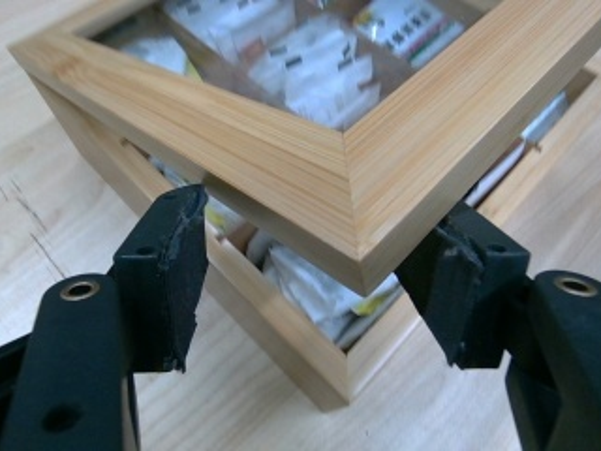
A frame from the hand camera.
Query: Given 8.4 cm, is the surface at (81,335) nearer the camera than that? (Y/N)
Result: Y.
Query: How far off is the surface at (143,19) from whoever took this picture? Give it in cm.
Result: 22.8 cm.
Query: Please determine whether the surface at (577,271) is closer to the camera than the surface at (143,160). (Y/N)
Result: N.
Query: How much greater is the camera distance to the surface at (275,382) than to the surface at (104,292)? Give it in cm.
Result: 14.2 cm.
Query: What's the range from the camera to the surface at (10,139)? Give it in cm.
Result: 27.0 cm.
